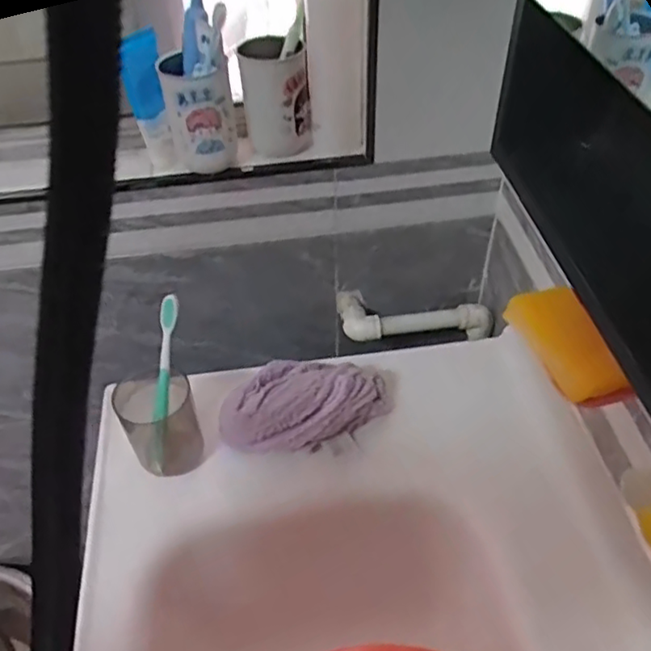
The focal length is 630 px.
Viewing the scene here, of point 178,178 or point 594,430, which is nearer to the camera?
point 594,430

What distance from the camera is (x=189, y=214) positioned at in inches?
34.22

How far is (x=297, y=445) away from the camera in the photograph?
67.1 centimetres

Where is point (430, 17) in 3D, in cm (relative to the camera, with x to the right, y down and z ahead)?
(11.3, -33.2, 68.0)

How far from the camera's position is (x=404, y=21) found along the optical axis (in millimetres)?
668

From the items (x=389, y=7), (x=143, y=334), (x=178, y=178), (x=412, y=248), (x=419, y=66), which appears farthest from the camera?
(x=143, y=334)

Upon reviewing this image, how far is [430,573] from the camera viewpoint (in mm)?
656

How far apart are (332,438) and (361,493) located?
0.07 meters

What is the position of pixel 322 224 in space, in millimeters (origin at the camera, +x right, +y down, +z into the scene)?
(-4, -141, 883)

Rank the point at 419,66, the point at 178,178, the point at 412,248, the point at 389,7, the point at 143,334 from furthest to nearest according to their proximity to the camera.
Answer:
the point at 143,334 > the point at 412,248 > the point at 178,178 > the point at 419,66 > the point at 389,7

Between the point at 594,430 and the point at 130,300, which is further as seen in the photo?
the point at 130,300

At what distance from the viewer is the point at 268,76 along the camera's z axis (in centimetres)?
76.5

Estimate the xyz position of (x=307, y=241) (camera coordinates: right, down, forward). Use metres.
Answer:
(-0.026, -0.122, 0.910)

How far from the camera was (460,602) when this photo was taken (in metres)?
0.65

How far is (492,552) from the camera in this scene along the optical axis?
65.2cm

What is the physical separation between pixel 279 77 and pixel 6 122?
43.5 centimetres

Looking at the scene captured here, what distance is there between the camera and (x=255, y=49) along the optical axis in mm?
746

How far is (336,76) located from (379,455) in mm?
437

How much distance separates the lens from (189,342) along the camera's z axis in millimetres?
970

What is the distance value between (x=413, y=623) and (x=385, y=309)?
1.547 ft

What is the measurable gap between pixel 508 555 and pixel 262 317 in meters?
0.51

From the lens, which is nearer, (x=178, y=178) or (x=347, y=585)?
(x=347, y=585)

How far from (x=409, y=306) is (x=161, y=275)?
1.237 ft
